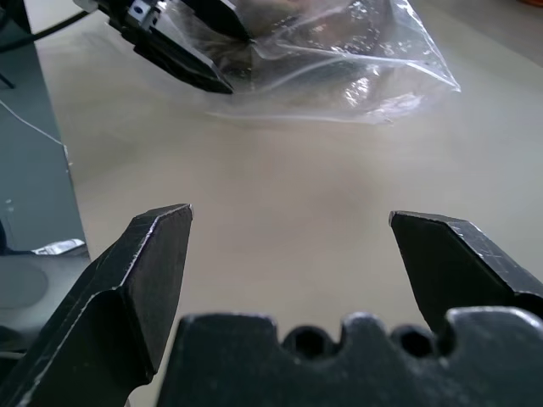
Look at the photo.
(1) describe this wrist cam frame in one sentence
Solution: The open black jaws of the camera's own gripper frame a pale tabletop, while another black gripper is at a clear plastic bag near the top.
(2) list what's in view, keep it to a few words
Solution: two black grippers, clear plastic bag, pale table, cable
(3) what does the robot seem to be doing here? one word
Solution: Bagging
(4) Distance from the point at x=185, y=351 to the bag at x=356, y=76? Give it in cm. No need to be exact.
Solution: Somewhere around 22 cm.
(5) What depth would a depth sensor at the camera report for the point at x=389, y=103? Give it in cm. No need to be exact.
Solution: The point at x=389, y=103 sits about 22 cm away.
